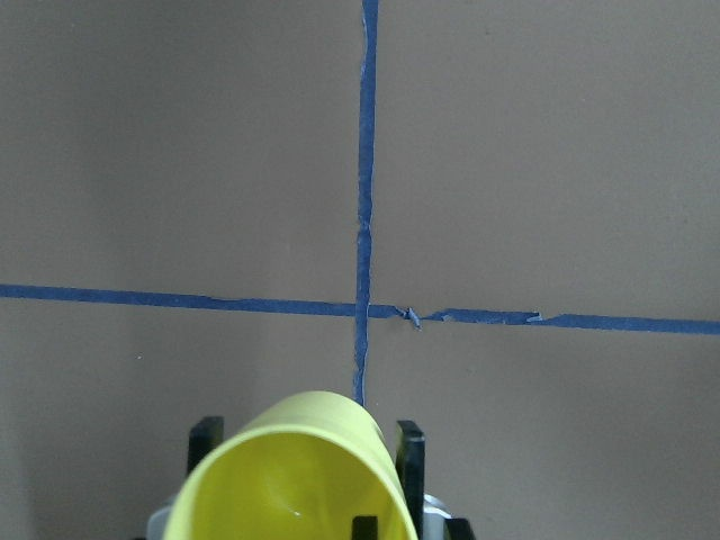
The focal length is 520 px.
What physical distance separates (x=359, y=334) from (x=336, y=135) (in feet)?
0.462

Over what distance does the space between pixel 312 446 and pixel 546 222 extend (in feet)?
0.753

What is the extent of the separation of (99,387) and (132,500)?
0.099m

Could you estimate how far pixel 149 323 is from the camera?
1.260ft

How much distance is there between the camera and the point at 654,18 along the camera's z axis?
1.051 feet

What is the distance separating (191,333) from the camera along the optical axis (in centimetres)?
38.4

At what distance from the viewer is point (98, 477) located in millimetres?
415

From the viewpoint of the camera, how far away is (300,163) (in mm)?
352

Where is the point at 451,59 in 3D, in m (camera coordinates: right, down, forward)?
(0.058, -0.134, 0.332)

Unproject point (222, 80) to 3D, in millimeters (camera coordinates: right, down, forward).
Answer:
(-92, -124, 343)

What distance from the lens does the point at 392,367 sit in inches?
15.01

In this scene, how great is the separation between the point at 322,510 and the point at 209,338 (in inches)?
8.16

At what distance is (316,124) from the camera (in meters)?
0.346

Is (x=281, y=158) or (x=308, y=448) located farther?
(x=281, y=158)

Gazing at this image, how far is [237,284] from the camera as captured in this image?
1.225 feet

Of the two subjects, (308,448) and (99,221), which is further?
(99,221)

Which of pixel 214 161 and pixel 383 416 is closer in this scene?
pixel 214 161
